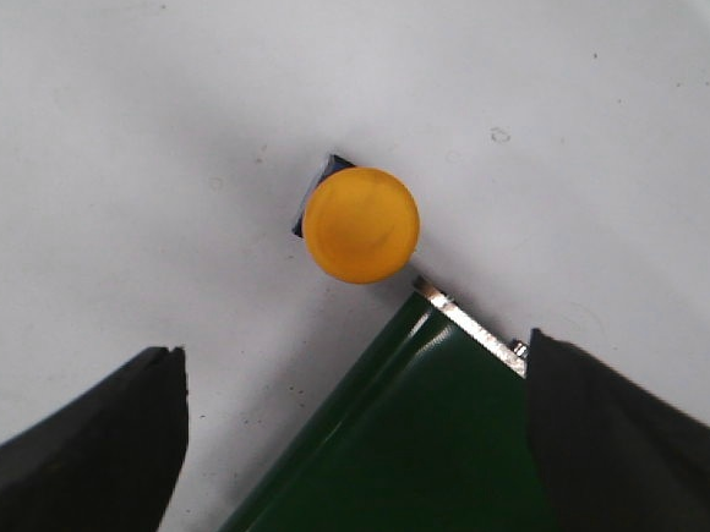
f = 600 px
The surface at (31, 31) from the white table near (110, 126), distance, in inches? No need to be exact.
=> 2
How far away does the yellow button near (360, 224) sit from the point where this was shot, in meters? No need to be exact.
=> 0.19
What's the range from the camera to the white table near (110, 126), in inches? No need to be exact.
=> 10
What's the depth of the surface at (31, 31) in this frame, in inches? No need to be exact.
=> 9
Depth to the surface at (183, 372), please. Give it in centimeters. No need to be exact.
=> 11
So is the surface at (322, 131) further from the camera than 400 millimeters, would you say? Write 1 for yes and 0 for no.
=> 0
